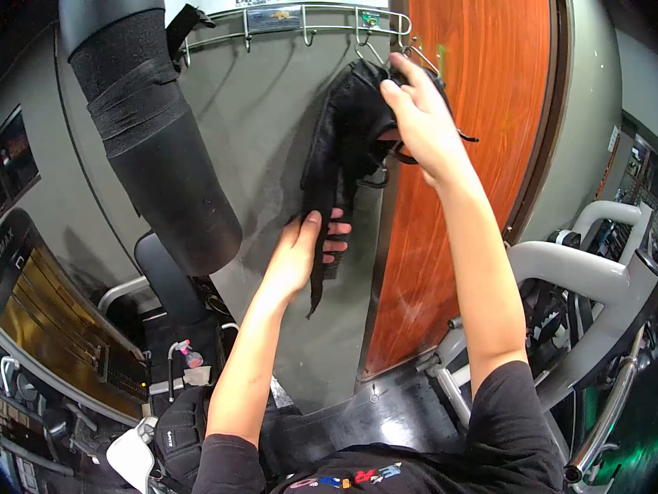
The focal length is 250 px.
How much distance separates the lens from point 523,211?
75.6cm

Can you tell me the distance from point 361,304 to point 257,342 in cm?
36.0

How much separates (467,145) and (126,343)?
2267 millimetres

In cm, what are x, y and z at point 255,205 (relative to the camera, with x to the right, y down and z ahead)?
(-10.0, -5.8, 33.2)

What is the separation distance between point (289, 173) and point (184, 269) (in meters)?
0.181

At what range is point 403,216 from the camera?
1.831 ft

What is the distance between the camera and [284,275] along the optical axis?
0.965ft

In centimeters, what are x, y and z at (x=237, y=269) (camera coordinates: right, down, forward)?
(-14.9, 3.6, 39.0)

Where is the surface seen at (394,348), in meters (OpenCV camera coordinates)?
(0.321, 0.497, 1.143)

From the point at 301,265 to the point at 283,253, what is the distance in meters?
0.027

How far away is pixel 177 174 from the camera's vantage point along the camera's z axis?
0.639 feet

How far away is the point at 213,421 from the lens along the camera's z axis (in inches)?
10.57

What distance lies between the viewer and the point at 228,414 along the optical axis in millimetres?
266

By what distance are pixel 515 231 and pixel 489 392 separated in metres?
0.850

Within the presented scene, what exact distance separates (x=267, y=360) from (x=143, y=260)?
46.16 inches

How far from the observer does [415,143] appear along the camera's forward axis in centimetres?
20.5

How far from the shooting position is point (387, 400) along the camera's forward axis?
1263 mm

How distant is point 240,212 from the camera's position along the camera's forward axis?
326 millimetres
